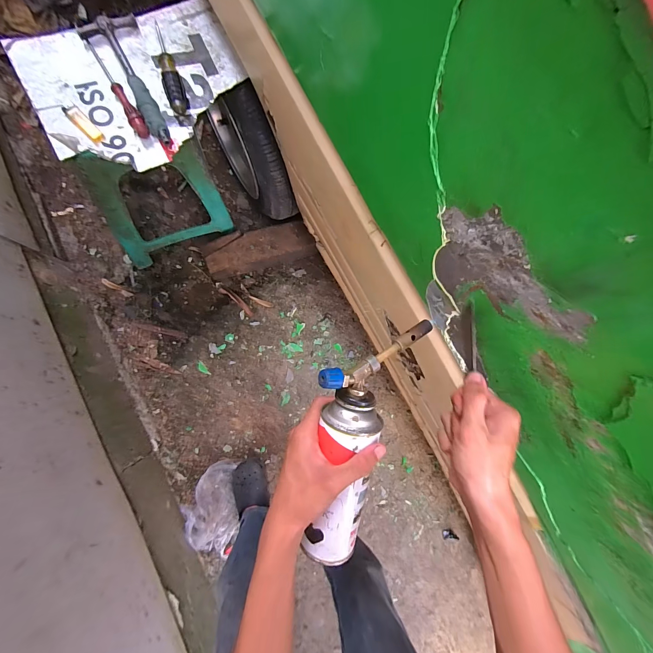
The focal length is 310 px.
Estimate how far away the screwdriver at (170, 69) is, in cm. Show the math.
Edge pixels: (155, 22), (188, 115)
True span parallel to the image plane ≈ 18.6 cm
Span in pixels = √((188 − 155)² + (115 − 22)²) = 99 px
Distance = focal length × true span ÷ span in pixels = 310 × 18.6 ÷ 99 = 58.2 cm
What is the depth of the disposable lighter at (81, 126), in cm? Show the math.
Edge pixels: (66, 107), (101, 142)
True span parallel to the image plane ≈ 8.9 cm
Span in pixels = √((101 − 66)² + (142 − 107)²) = 49 px
Distance = focal length × true span ÷ span in pixels = 310 × 8.9 ÷ 49 = 56.3 cm
